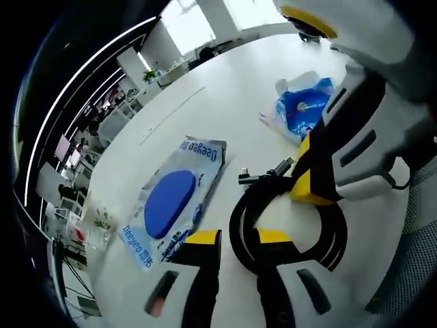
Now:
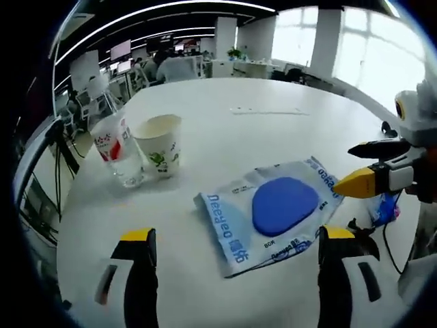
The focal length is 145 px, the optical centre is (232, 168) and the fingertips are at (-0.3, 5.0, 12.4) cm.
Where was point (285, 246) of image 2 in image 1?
[169, 242]
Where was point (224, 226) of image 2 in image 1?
[136, 244]
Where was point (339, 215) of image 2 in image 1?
[226, 177]
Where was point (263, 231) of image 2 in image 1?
[154, 236]
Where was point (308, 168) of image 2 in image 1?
[181, 152]
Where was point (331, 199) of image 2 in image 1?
[210, 165]
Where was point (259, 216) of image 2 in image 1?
[149, 225]
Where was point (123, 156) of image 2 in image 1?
[85, 235]
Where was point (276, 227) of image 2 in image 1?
[159, 229]
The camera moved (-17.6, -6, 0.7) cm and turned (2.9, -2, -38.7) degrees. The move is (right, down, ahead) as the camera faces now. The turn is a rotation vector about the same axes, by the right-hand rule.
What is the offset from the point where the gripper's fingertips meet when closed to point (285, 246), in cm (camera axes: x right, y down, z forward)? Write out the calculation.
Same point in image 1: (169, 242)
Lens distortion: too large to triangulate
Depth by eye ≈ 14.5 cm
Right of the camera ≈ 6.3 cm
Down from the camera ≈ 9.1 cm
From the fingertips = (right, down, depth) - fingertips = (6.3, 9.1, 14.5) - (-0.3, 5.0, 12.4) = (6.6, 4.1, 2.1) cm
If I closed now, would that point be between the fingertips? no
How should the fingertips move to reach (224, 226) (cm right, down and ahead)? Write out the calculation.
Same point in image 1: (136, 244)
Lens distortion: too large to triangulate
Depth by eye ≈ 15.7 cm
Right of the camera ≈ -0.9 cm
Down from the camera ≈ 6.7 cm
From the fingertips = (right, down, depth) - fingertips = (-0.9, 6.7, 15.7) - (-0.3, 5.0, 12.4) = (-0.6, 1.7, 3.3) cm
If I closed now, would that point be between the fingertips? no
